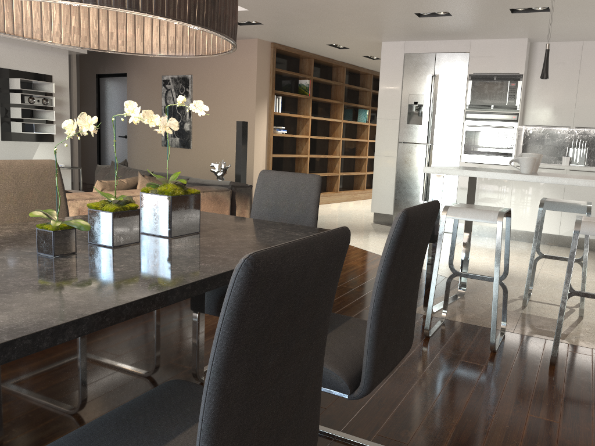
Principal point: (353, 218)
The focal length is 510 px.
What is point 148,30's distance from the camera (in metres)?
1.48

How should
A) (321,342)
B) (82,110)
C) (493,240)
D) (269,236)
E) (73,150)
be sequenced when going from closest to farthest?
(321,342)
(269,236)
(493,240)
(73,150)
(82,110)

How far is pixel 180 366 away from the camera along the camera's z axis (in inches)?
77.6

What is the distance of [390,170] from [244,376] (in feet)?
21.0

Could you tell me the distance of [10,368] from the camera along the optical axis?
4.48ft

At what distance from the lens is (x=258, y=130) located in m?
7.51

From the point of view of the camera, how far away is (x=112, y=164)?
16.7ft

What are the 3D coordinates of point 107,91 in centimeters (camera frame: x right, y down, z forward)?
(-458, -236, 953)

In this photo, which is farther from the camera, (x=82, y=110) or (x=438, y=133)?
(x=82, y=110)

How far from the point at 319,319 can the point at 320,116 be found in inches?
327

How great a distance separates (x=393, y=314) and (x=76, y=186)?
303 inches

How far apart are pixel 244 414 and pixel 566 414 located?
1.88m

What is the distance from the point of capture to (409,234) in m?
1.45

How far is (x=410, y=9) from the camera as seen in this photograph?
17.0 feet

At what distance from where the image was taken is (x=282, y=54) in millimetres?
8080

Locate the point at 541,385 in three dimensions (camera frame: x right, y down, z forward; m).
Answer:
(0.93, 0.83, 2.53)

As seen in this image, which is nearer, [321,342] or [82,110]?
[321,342]

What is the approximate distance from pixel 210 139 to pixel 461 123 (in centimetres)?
388

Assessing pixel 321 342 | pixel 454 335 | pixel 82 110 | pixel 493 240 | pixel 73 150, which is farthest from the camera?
pixel 82 110

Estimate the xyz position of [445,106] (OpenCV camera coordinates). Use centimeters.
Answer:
(121, -146, 669)

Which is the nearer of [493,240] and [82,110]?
[493,240]

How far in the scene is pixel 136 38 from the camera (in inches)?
63.8

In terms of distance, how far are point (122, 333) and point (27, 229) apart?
0.53m
